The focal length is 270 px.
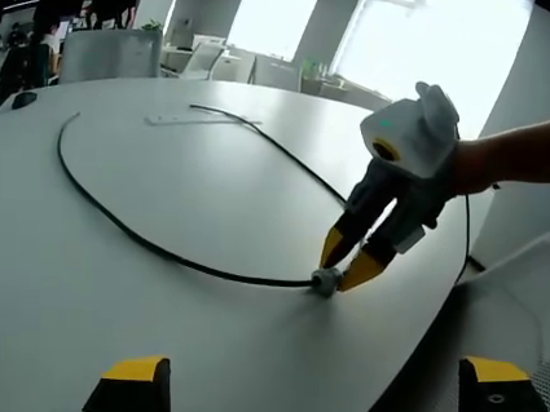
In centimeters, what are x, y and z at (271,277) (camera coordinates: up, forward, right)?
(-6.8, 25.7, -0.4)

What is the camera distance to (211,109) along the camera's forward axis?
2.288ft

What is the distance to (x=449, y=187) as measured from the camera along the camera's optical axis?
0.216 meters

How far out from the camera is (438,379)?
191 millimetres

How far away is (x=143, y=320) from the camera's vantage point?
178mm

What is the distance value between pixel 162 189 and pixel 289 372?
0.263 meters

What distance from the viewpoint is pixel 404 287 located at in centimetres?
29.4

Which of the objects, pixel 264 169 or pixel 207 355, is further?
pixel 264 169

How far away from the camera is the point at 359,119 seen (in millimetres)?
1356

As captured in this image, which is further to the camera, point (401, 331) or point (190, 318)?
point (401, 331)

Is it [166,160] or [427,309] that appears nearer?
[427,309]

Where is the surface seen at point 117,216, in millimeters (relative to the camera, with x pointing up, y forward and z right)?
(-6, 265, -174)

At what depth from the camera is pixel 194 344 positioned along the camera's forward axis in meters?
0.176

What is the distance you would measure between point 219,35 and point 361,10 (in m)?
2.929

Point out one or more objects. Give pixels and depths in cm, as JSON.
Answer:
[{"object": "gland", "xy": [321, 280], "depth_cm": 24.8}]

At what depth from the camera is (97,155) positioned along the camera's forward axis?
1.177 ft

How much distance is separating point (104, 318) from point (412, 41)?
3064mm

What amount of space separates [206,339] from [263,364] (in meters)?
0.047
